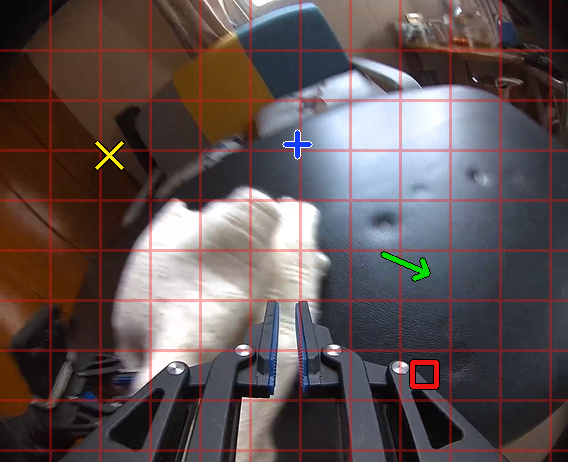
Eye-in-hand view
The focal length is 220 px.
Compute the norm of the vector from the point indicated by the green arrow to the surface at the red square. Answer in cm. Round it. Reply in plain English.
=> About 8 centimeters.
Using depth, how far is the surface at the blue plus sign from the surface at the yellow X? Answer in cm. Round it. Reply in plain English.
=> roughly 171 centimeters
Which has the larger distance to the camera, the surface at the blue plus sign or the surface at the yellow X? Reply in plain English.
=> The surface at the yellow X is farther.
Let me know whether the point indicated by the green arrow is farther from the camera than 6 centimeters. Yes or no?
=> Yes.
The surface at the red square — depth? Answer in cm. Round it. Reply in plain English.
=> Around 10 centimeters.
